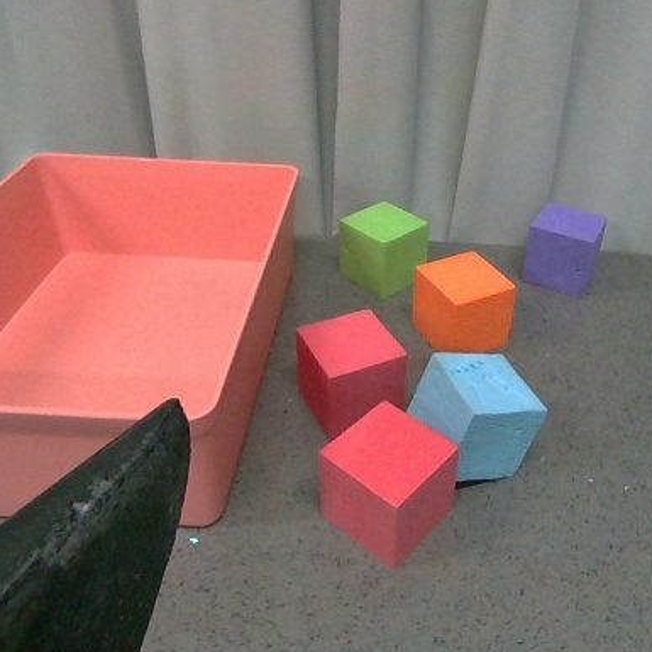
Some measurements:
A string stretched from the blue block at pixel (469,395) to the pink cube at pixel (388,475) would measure 74mm.
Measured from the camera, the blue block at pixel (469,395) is 418mm away.
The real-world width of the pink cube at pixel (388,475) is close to 83mm.
